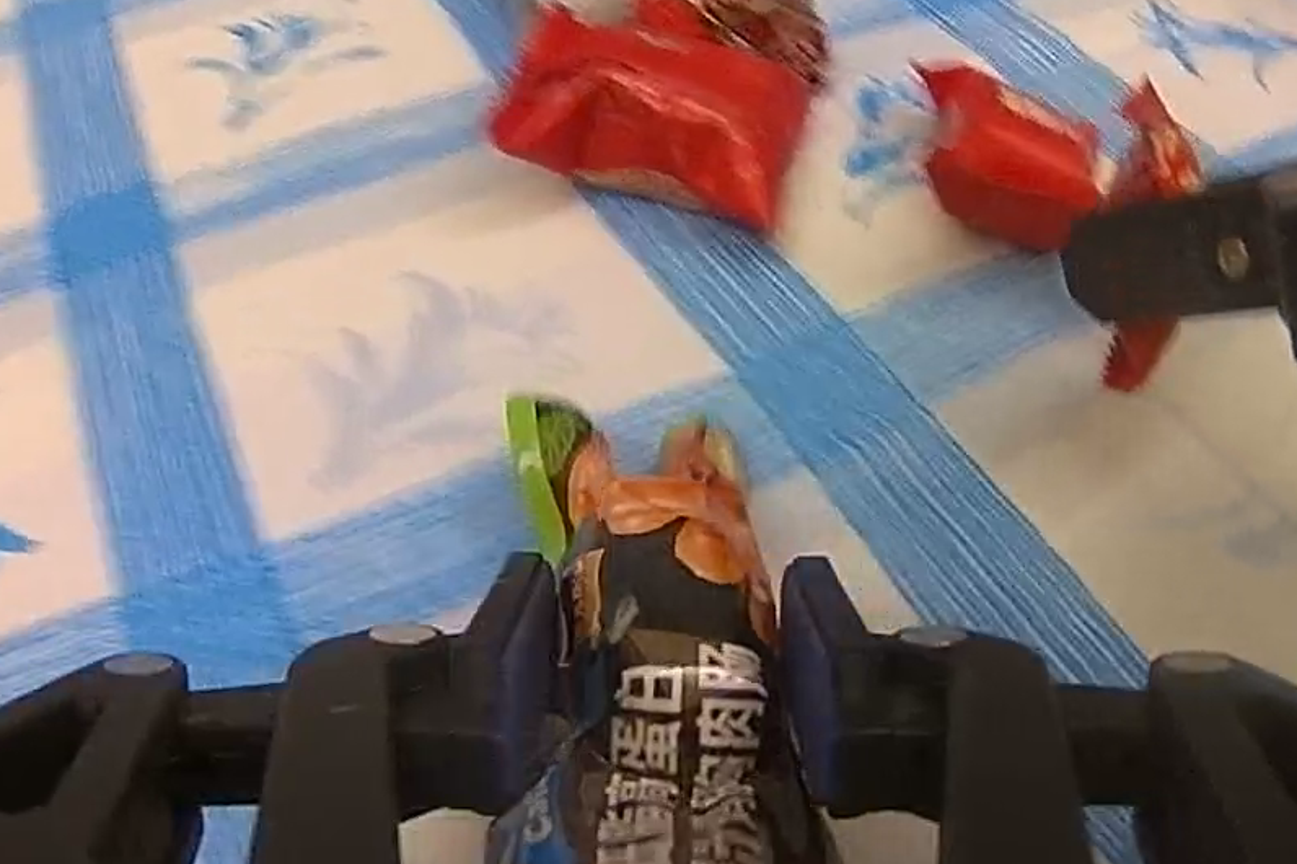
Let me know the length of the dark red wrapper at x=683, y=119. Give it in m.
about 0.062 m
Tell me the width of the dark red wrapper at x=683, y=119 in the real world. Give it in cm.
about 3.5 cm
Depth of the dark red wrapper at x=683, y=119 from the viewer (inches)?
about 9.8 in
